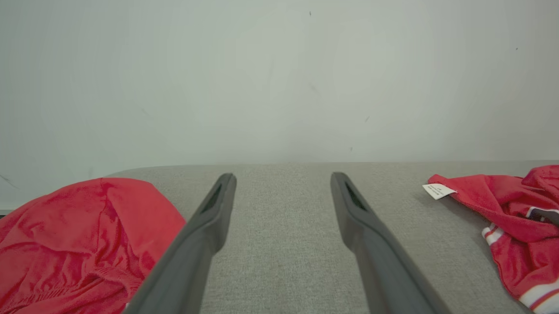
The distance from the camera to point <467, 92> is sixty-five centimetres.
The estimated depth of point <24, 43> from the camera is forty-nine centimetres.
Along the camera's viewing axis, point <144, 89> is fifty-six centimetres out.
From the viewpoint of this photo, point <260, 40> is fifty-four centimetres away.
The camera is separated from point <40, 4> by forty-six centimetres.
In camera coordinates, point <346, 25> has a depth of fifty-four centimetres.
